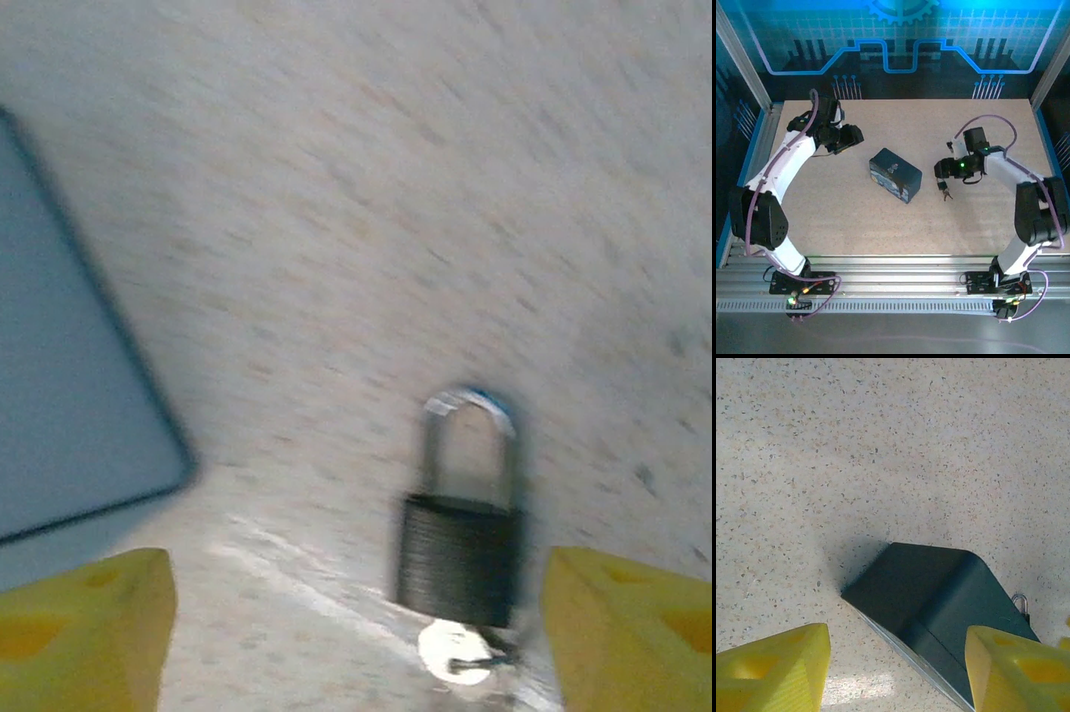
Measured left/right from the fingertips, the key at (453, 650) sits 25 millimeters to the right.
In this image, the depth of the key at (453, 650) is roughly 150 millimeters.
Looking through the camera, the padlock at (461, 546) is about 143 millimeters away.
